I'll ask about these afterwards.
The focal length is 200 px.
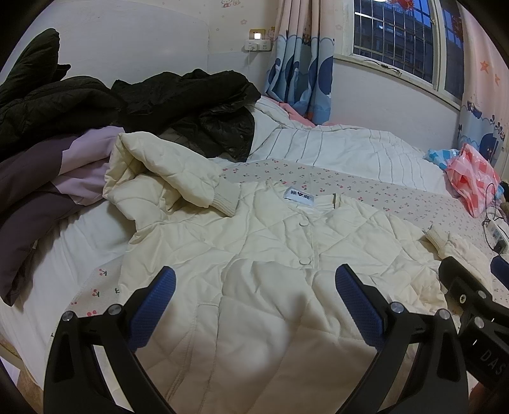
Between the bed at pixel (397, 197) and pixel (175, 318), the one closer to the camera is pixel (175, 318).
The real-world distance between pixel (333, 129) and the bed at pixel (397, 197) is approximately 510 mm.
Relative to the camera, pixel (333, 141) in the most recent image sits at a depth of 696 mm.
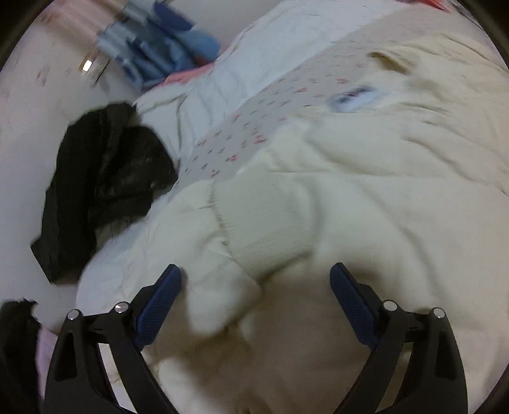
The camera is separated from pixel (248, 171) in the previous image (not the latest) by 529 mm.
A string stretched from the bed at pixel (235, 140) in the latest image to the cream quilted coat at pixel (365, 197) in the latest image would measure 263 mm.
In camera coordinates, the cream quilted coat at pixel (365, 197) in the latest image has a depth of 134 mm.
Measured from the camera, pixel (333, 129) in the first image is 824 mm away.
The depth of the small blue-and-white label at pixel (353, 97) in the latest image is 209 mm.
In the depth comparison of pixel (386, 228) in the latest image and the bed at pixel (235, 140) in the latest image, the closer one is pixel (386, 228) in the latest image.
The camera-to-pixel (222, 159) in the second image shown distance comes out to 333 mm.
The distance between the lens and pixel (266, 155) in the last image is 235 mm.
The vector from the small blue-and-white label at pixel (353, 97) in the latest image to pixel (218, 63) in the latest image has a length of 541 mm.
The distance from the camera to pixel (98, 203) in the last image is 369 mm.
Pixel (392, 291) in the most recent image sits 94 mm from the camera.
